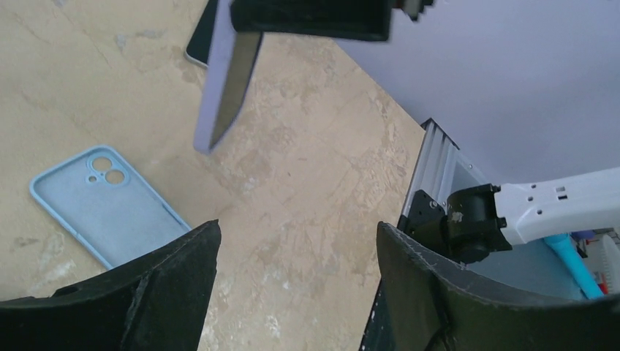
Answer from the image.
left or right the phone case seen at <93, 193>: left
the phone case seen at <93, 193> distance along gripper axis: 4.1 inches
